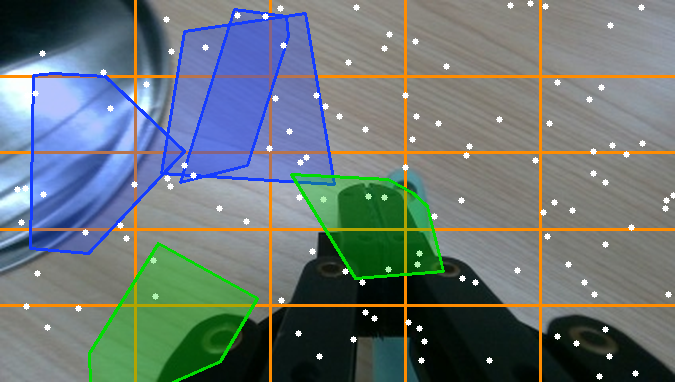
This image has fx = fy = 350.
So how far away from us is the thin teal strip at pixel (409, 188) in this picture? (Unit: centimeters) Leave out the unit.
12
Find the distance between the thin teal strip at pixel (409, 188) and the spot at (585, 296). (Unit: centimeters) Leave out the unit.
7
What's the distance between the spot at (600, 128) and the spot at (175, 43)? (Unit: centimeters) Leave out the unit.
17
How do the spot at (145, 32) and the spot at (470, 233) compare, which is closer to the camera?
spot at (470, 233)
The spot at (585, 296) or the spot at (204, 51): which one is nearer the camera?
spot at (585, 296)
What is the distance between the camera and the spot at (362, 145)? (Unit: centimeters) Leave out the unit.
13
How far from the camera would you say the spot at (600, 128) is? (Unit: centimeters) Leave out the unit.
13
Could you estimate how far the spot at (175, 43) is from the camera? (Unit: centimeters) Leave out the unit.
14
